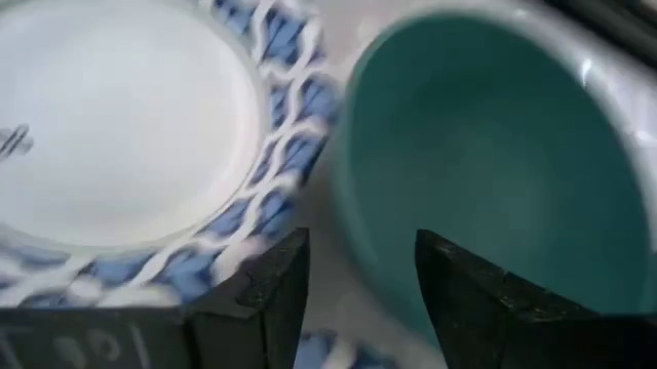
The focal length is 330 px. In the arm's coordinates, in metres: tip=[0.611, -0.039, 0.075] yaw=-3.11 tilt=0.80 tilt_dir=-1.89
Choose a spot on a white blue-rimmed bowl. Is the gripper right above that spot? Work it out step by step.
White blue-rimmed bowl: pixel (160, 276)
Spot straight below the gripper: (307, 267)
Offset right in the picture ≈ -0.063 m
Offset up in the picture ≈ -0.010 m
Picture right, in the arm's axes = (cos(yaw), sin(yaw)) = (cos(-3.11), sin(-3.11)) = (-1.000, -0.032)
Picture up, in the arm's axes = (-sin(yaw), cos(yaw)) = (0.032, -1.000)
Move = offset right × picture right + offset up × picture up = -0.063 × (-1.000, -0.032) + (-0.010) × (0.032, -1.000) = (0.063, 0.012) m
Goal = tip + move = (0.611, -0.039) + (0.063, 0.012) = (0.674, -0.027) m
Length of the move = √(0.063² + 0.012²) = 0.064 m
Lined up (within 0.02 m)? 0.064 ≥ 0.02, so no
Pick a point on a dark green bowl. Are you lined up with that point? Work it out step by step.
Dark green bowl: pixel (482, 155)
Spot straight below the gripper: (307, 267)
Offset right in the picture ≈ 0.101 m
Offset up in the picture ≈ 0.070 m
Picture right, in the arm's axes = (cos(yaw), sin(yaw)) = (cos(-3.11), sin(-3.11)) = (-1.000, -0.032)
Picture up, in the arm's axes = (-sin(yaw), cos(yaw)) = (0.032, -1.000)
Move = offset right × picture right + offset up × picture up = 0.101 × (-1.000, -0.032) + 0.070 × (0.032, -1.000) = (-0.099, -0.073) m
Goal = tip + move = (0.611, -0.039) + (-0.099, -0.073) = (0.512, -0.112) m
Length of the move = √((-0.099)² + (-0.073)²) = 0.123 m
Lined up (within 0.02 m)? 0.123 ≥ 0.02, so no
